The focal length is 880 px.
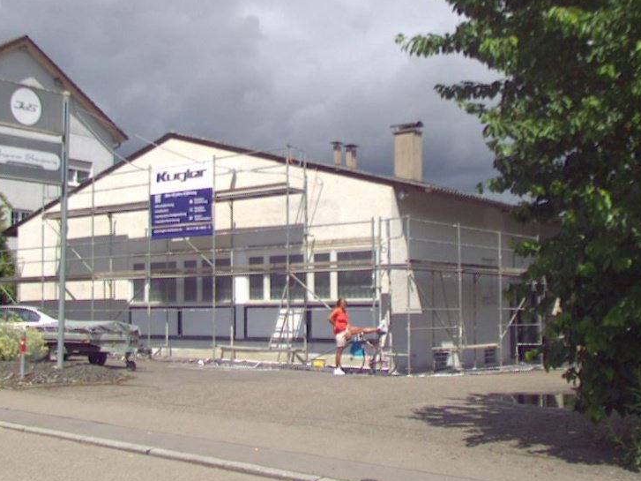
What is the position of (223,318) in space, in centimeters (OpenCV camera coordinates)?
(-277, 211, 2455)

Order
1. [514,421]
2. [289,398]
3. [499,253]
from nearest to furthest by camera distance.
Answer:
1. [514,421]
2. [289,398]
3. [499,253]

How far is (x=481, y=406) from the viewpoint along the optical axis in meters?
12.4

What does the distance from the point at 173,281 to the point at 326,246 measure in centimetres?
574

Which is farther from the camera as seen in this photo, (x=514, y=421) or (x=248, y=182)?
(x=248, y=182)

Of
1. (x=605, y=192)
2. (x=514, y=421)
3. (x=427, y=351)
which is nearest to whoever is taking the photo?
(x=605, y=192)

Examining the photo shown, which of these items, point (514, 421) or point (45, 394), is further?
point (45, 394)

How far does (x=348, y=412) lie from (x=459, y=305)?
13.3 meters

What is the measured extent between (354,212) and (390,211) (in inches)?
41.8

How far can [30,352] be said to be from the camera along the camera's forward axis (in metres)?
16.8

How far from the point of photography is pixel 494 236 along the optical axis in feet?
86.0

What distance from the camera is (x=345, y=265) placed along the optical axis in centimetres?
2095

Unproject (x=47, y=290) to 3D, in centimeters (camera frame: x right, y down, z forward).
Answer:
(-928, 166, 2908)

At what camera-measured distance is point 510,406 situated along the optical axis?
12812 millimetres

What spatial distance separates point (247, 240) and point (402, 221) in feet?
15.1

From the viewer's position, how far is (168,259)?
25784 mm

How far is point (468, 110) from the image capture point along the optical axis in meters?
10.5

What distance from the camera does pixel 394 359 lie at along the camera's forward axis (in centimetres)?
1942

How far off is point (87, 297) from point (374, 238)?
10833 millimetres

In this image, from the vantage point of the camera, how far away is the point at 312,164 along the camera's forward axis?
22997mm

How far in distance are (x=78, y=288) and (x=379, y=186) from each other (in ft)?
38.1

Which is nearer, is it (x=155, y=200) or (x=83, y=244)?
(x=155, y=200)

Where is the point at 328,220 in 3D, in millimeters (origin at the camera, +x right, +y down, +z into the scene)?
(162, -489, 22661)
